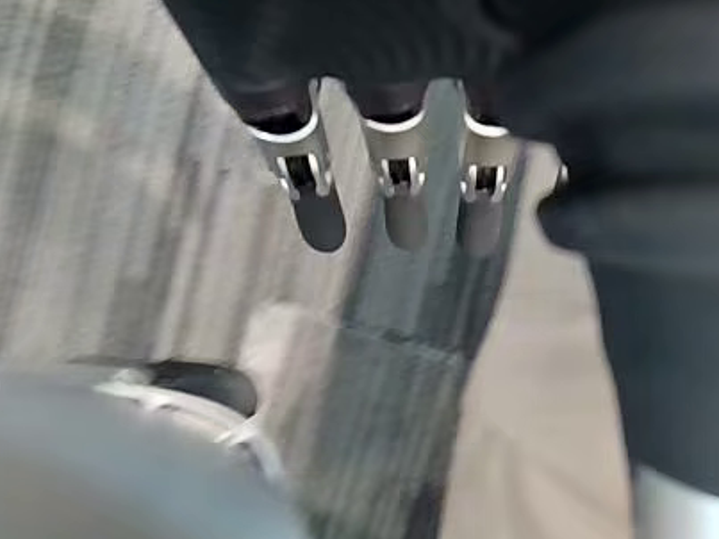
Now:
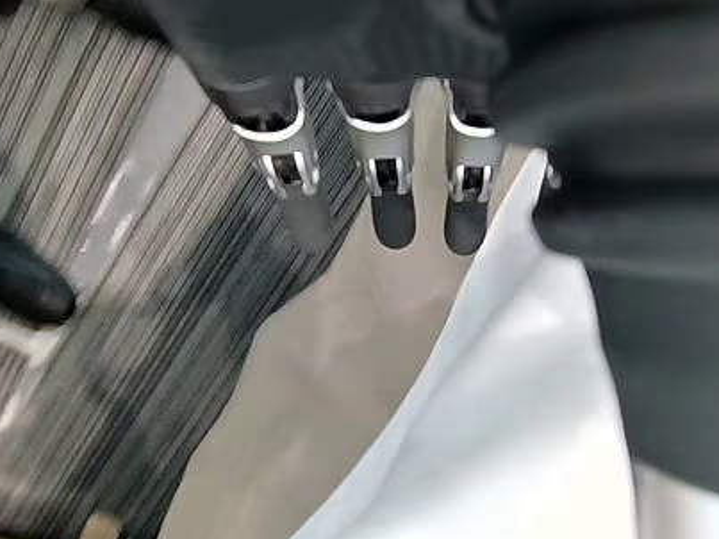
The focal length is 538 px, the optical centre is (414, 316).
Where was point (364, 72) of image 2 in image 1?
on the gripper
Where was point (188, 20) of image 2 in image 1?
on the gripper
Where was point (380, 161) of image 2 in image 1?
on the gripper
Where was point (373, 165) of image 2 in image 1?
on the gripper
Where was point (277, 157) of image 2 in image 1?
on the gripper
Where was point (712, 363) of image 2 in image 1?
on the gripper
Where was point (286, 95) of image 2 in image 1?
on the gripper
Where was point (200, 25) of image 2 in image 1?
on the gripper
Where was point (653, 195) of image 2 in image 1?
on the gripper
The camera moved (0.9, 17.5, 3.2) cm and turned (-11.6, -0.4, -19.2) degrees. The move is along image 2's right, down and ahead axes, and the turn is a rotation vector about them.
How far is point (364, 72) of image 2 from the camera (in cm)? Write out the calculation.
Same point in image 1: it moves with the camera, so can't triangulate
Estimated depth ≈ 7.6 cm
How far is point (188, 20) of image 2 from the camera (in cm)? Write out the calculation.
Same point in image 1: it moves with the camera, so can't triangulate
Estimated depth ≈ 7.1 cm
